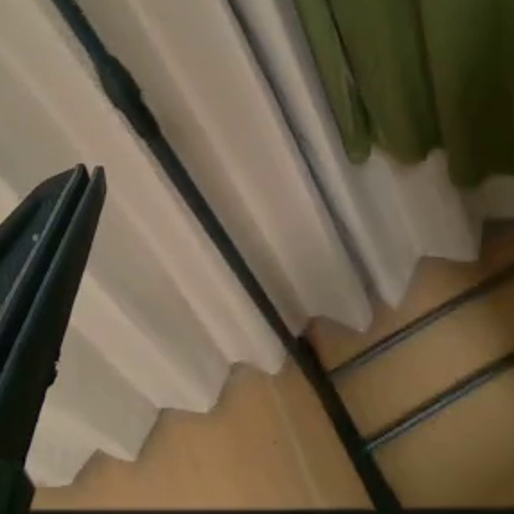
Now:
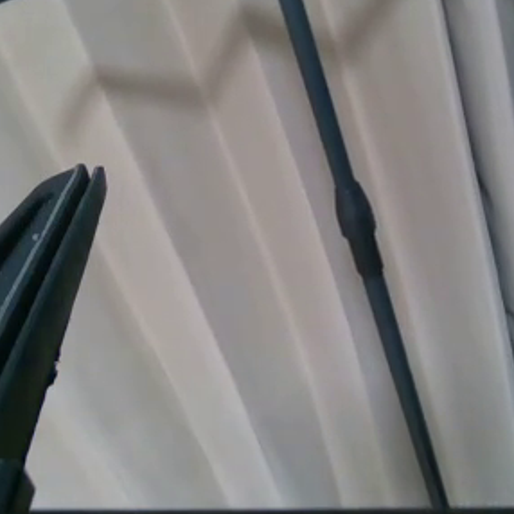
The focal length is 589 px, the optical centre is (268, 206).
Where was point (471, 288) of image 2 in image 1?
[261, 125]
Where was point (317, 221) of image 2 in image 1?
[105, 95]
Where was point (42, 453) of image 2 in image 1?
out of view
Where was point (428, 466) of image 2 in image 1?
[248, 280]
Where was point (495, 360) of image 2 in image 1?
[295, 181]
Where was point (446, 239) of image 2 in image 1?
[229, 86]
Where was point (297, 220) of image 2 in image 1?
[87, 96]
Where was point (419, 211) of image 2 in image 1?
[200, 65]
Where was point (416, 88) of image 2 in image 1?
out of view
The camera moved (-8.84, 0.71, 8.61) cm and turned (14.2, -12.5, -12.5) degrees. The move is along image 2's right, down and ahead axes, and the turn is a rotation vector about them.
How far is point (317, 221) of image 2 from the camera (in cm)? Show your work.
Same point in image 1: (105, 95)
Lens distortion: small
Without the rotation = (105, 95) rotated by (-14.2, 12.5, 12.5) degrees = (250, 226)
Parallax in x = 250 - 317 = -67 px
Pixels from centre = 250 - 268 = -18 px
Depth = (focal length * move right - pixels from centre * move ahead) / parallax = (589 * (-8.84) - (-18) * 8.61) / (-67) = (-5206.76 - (-154.98)) / (-67) = -5051.78 / (-67) = 75.4 cm
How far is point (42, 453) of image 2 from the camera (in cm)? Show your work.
Same point in image 1: out of view, so can't triangulate
Depth by eye ≈ 88.5 cm
